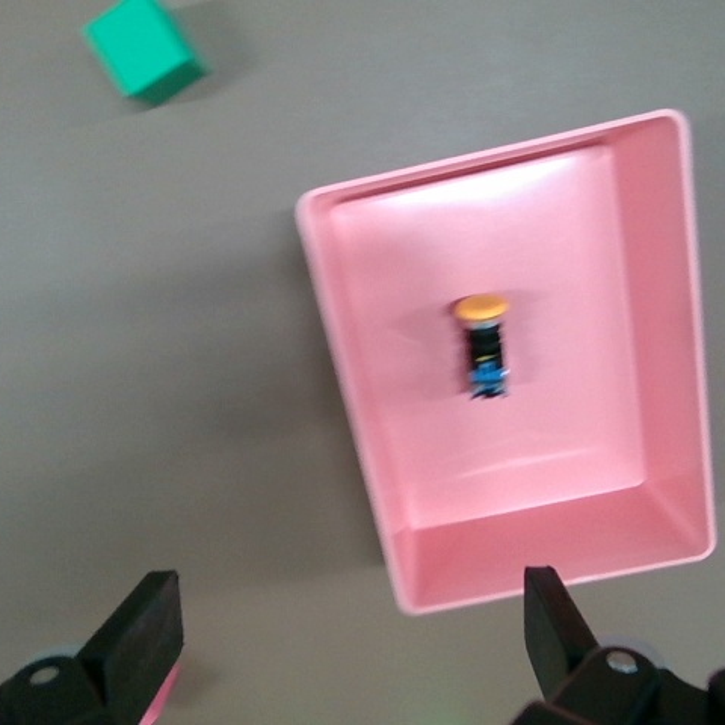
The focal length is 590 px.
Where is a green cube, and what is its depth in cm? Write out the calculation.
Pixel: (148, 59)
Endpoints: (107, 74), (178, 28)
Apparent size = sqrt((178 - 107)**2 + (74 - 28)**2) = 85 px
True size ~ 5.6 cm
Depth = focal length * true size / apparent size = 590 * 5.6 / 85 = 38.9 cm
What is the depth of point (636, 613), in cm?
57.4
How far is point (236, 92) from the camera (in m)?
0.435
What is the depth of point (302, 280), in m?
0.477
